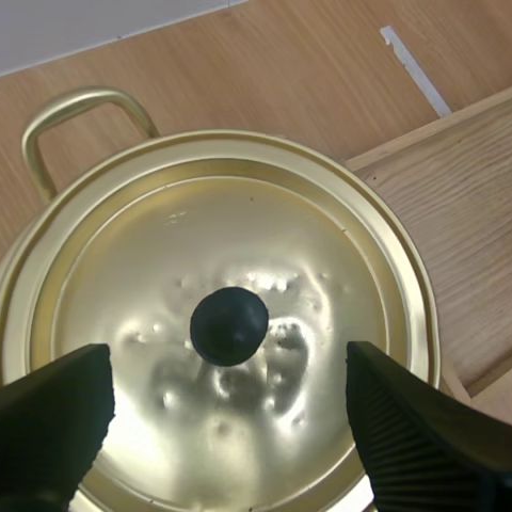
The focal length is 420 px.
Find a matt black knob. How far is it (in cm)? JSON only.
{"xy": [229, 324], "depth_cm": 13.5}
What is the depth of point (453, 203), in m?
0.28
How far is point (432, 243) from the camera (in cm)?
26.6
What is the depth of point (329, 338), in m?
0.17
